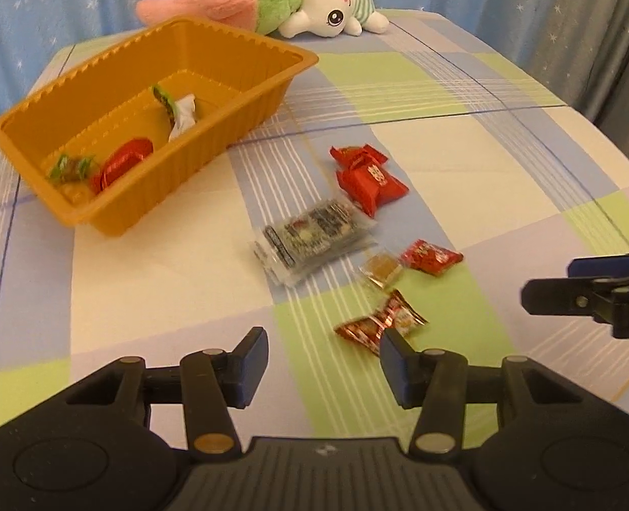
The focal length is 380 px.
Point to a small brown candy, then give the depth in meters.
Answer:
(381, 270), 0.257 meters

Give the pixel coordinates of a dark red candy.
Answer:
(376, 323)

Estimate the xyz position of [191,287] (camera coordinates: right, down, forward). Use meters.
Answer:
(-0.085, 0.022, 0.251)

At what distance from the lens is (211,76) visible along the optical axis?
1.315 feet

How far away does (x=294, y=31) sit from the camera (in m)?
0.488

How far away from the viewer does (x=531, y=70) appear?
1092 mm

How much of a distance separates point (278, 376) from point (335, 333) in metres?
0.046

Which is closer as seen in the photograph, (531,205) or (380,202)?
(380,202)

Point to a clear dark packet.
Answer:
(318, 237)

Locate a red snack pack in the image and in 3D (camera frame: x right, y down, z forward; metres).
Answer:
(373, 179), at (0.046, -0.059, 0.287)

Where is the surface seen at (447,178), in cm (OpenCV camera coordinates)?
(12.6, -7.2, 33.8)

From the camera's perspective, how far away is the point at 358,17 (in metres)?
0.522

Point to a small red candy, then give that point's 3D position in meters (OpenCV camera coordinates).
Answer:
(432, 257), at (0.083, 0.002, 0.259)

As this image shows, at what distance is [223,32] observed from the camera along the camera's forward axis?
1.179 feet

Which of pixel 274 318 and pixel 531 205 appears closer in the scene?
pixel 274 318

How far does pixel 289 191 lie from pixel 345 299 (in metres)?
0.110

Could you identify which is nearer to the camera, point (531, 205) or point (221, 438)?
point (221, 438)

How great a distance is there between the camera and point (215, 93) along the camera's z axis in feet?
1.269

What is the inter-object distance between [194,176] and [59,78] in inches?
7.76

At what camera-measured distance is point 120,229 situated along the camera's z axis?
26.5 cm

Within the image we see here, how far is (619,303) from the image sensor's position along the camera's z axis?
117 mm

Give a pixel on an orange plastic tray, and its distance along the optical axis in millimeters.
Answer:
(254, 98), 283 millimeters

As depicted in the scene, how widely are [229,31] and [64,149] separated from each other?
8.63 inches
